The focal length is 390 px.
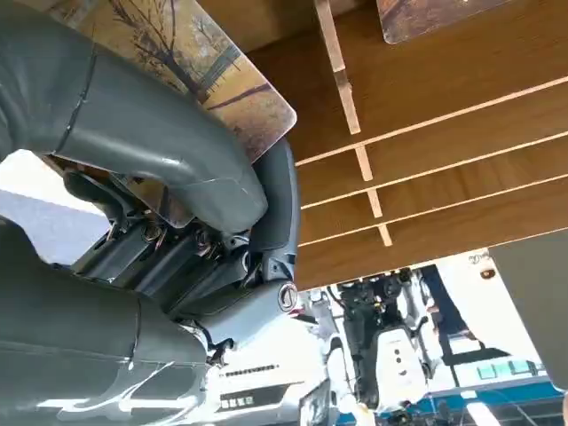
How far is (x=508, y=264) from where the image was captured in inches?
11.79

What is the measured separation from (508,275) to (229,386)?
809.6 cm

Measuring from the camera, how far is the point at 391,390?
1.934 m

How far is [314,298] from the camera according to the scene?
81.89 inches

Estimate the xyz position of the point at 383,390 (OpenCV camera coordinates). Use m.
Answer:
(0.494, 0.888, 1.929)

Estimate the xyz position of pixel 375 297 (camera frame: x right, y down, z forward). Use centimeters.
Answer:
(50.5, 47.0, 215.4)

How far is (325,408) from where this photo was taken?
546.5 cm

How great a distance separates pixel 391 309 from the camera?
2.159 metres

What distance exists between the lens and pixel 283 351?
290.97 inches

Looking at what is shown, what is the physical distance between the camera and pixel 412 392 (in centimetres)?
194.6

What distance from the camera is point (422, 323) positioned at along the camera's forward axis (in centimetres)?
219.5
